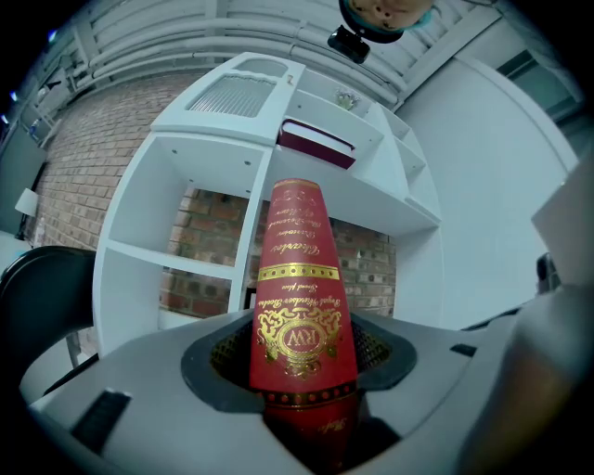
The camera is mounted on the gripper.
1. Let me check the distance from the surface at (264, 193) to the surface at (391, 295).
0.822 m
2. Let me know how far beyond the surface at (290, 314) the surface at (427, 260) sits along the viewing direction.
0.414 m
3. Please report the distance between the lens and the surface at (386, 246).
0.727 m
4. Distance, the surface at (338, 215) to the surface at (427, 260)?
0.456 m
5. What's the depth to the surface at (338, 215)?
0.534 m
